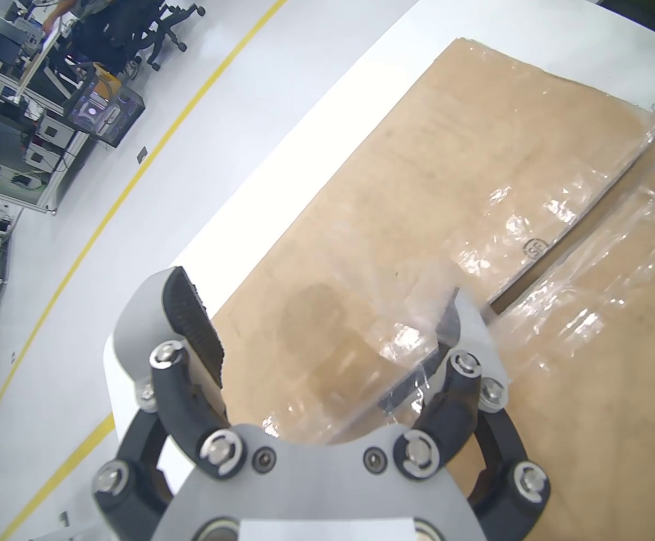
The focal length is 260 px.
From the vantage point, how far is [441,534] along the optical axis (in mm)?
48

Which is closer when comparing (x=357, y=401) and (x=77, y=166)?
(x=357, y=401)

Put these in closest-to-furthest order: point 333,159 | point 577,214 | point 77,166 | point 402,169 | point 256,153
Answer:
point 577,214 → point 402,169 → point 333,159 → point 256,153 → point 77,166

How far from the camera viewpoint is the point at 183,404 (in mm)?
68

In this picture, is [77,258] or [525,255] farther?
[77,258]

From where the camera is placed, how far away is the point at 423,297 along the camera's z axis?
0.13m

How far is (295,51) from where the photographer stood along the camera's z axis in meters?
1.40

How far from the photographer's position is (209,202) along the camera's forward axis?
143.2cm

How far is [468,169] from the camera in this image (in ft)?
0.44

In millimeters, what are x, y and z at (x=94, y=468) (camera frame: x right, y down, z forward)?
(-1414, 1200, 1408)

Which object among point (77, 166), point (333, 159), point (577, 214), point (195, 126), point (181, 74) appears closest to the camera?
point (577, 214)

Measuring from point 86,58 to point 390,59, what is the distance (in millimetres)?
3135

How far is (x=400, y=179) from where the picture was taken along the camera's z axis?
0.490ft

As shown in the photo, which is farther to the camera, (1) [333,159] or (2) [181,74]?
(2) [181,74]

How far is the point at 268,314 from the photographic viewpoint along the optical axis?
172mm

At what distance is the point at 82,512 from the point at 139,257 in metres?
1.66

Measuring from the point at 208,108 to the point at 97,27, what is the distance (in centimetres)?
148.9

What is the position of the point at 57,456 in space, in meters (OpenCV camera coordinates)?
(-1.953, 1.338, 1.630)

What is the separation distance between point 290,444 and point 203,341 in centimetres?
5.6

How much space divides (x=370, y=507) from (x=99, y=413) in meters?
2.19

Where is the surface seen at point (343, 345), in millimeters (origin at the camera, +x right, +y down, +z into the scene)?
(9, 42, 144)

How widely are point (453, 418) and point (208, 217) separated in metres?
1.54

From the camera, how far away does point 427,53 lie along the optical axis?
346mm
